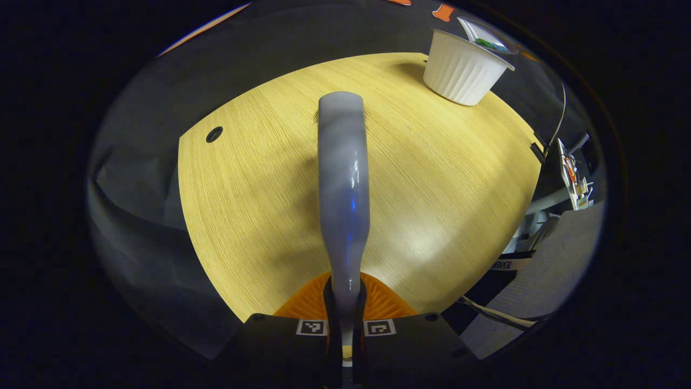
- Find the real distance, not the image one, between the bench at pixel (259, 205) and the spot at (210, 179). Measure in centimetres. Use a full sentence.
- The distance of the bench at pixel (259, 205) from the spot at (210, 179) is about 10.5 centimetres.
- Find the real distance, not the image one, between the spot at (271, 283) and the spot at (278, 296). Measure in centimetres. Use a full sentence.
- The distance of the spot at (271, 283) from the spot at (278, 296) is about 1.9 centimetres.
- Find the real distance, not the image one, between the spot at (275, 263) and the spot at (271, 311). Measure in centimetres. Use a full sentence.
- The distance of the spot at (275, 263) from the spot at (271, 311) is about 7.3 centimetres.
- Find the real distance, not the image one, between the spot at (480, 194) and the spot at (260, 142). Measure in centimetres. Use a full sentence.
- The distance of the spot at (480, 194) from the spot at (260, 142) is about 31.5 centimetres.
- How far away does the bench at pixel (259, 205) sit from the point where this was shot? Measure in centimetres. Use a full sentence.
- Relative to the camera, the bench at pixel (259, 205) sits at a depth of 18.5 centimetres.
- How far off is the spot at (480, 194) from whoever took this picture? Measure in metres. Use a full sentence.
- Seen from the camera, the spot at (480, 194) lies at a depth of 0.190 metres.
